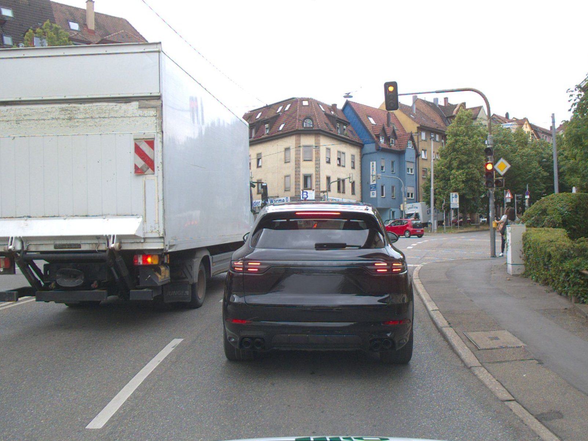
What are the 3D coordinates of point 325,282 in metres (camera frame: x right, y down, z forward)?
(0.29, 0.54, 5.52)

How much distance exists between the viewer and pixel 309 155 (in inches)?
2723

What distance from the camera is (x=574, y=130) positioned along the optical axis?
1689 centimetres

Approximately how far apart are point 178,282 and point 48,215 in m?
2.25

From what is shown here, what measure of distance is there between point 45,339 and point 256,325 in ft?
10.7

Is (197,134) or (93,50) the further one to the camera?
(197,134)

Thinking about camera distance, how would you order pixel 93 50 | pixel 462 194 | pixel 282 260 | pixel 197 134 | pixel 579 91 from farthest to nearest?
pixel 462 194
pixel 579 91
pixel 197 134
pixel 93 50
pixel 282 260

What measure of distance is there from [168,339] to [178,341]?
10.1 inches

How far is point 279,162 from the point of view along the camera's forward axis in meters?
71.8

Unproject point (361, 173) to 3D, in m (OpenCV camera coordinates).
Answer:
(8.96, -5.93, 78.69)

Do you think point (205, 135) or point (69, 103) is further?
point (205, 135)

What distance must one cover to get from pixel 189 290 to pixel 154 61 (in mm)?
3317

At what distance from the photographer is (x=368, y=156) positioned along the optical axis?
78.3 meters

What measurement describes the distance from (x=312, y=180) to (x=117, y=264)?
204ft

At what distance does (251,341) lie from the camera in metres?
5.59

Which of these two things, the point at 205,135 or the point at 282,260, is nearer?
the point at 282,260

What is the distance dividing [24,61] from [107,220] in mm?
2174

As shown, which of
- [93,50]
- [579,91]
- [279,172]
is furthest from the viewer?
[279,172]

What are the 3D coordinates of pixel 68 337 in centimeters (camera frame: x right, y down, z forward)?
(-275, 137, 735)

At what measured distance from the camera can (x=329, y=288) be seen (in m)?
5.50

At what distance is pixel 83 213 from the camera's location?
24.0 feet

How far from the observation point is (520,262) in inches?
504

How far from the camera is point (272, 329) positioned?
549cm
